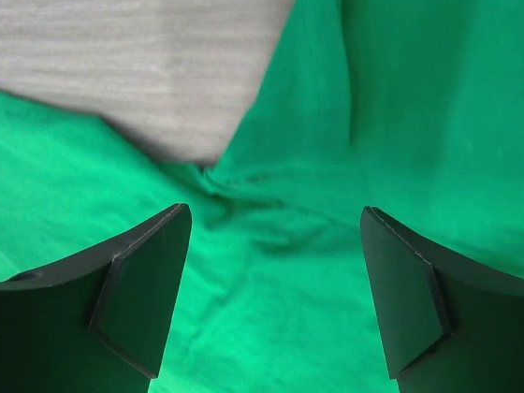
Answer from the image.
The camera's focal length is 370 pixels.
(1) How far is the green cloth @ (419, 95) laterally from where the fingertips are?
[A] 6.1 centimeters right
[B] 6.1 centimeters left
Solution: A
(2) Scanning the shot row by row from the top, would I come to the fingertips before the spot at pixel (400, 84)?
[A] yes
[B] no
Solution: B
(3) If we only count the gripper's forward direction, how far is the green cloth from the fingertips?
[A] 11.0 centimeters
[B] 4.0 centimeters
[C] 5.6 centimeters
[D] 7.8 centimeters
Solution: B
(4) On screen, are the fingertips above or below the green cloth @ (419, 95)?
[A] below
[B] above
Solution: A
